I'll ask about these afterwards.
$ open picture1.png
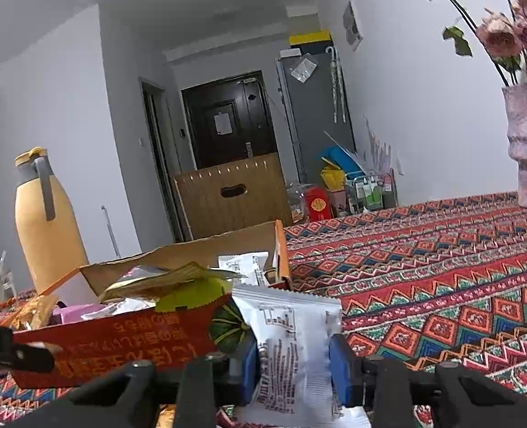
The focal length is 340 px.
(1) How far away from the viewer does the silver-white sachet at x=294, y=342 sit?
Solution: It's 12 centimeters away.
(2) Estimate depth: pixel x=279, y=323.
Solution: Roughly 12 centimeters from the viewpoint.
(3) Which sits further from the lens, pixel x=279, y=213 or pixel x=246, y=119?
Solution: Pixel x=246, y=119.
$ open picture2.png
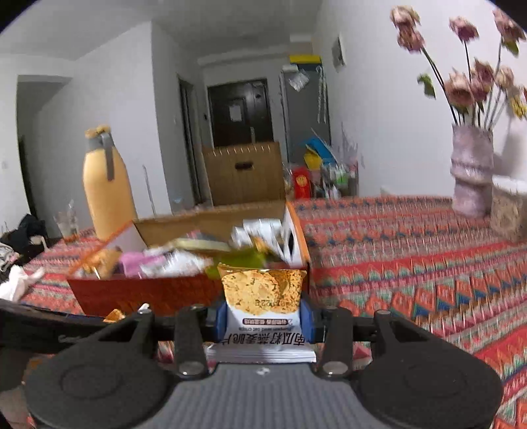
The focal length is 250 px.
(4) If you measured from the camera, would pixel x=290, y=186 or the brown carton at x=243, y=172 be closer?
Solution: Going with the brown carton at x=243, y=172.
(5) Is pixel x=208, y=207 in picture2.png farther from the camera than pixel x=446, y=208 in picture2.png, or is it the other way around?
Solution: That's pixel x=208, y=207 in picture2.png.
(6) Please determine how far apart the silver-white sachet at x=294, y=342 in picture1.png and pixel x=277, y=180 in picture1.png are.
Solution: I get 117 centimeters.
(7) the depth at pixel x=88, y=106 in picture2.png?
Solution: About 224 centimeters.
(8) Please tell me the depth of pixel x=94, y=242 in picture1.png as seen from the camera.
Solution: About 285 centimeters from the camera.
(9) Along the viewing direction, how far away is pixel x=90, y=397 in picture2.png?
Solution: 4 centimeters, roughly.
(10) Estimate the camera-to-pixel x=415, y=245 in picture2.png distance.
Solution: Its depth is about 38 centimeters.
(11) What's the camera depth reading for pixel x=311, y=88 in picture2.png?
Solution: 257 centimeters from the camera.
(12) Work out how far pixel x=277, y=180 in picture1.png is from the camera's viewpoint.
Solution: Somewhere near 127 centimeters.
